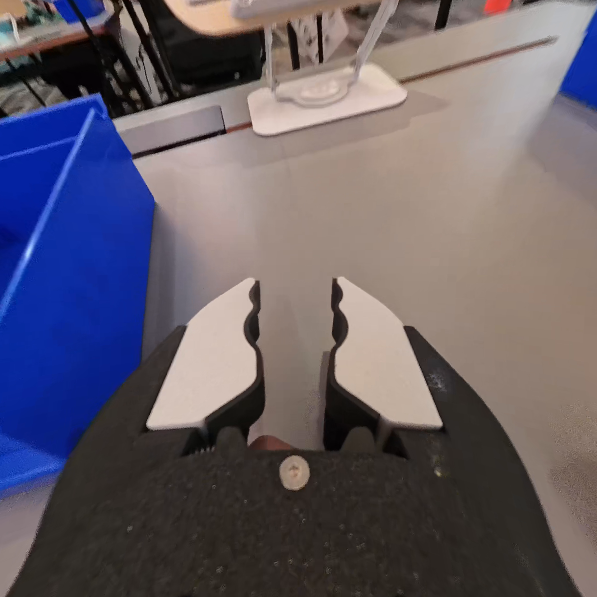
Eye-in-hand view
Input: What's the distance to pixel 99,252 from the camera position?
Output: 17.1 cm
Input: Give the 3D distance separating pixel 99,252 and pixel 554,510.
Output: 29.6 cm
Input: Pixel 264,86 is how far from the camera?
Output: 45.5 cm
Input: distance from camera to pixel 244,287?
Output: 11.6 cm
